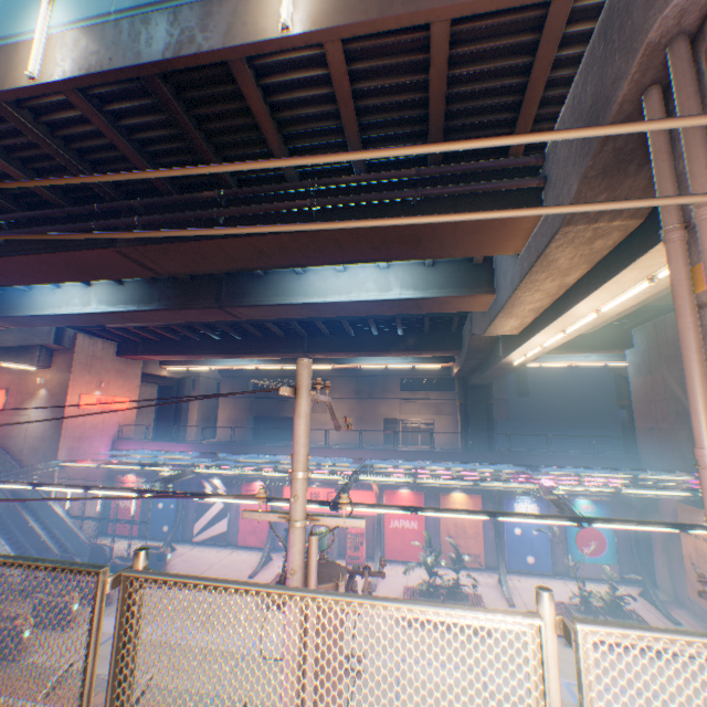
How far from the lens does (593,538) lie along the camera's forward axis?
21141 millimetres

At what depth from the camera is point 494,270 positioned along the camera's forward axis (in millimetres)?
13164

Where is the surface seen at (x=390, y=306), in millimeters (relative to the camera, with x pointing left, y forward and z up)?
(-1553, 14836, 1970)

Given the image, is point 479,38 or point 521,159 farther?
point 521,159

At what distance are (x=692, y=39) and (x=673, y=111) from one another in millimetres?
725

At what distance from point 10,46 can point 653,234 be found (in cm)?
1296

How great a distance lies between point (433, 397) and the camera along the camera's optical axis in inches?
1754

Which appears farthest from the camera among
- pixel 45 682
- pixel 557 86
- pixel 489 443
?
pixel 489 443

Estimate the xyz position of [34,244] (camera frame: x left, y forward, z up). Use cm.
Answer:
(959, 1063, 327)

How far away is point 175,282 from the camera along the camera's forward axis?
52.3 feet

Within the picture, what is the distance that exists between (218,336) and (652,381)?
28585mm

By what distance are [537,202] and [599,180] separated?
2.02 metres

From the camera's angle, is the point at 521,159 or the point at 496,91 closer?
the point at 496,91

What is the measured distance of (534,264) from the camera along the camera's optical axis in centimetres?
868

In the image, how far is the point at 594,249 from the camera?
7855 mm

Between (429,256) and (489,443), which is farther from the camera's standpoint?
(489,443)

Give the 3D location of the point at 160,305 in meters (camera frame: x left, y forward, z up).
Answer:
(8.65, 15.86, 2.16)

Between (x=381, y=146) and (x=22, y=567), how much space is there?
8966 mm

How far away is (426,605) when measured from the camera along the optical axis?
5.94ft

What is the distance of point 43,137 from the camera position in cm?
792

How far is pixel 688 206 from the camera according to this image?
4371mm

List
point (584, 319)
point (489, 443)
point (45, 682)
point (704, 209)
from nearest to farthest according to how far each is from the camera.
point (45, 682) < point (704, 209) < point (584, 319) < point (489, 443)

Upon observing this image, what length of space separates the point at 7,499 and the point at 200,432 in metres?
49.2
